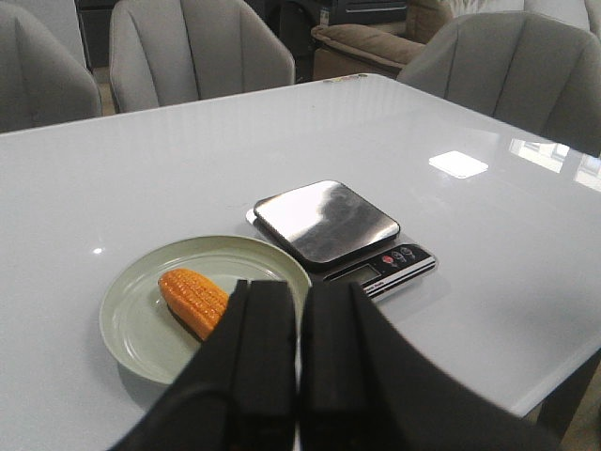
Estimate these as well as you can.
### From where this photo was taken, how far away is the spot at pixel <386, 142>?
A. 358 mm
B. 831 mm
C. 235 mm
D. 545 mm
B.

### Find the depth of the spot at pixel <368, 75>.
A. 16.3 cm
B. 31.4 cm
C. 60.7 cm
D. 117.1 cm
D.

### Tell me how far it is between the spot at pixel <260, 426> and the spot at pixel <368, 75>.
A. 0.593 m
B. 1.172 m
B.

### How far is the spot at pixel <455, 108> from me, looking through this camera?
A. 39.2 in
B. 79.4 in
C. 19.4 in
A.

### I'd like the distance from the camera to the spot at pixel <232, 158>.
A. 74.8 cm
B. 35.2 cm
A.

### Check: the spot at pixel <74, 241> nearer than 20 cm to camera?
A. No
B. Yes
A.

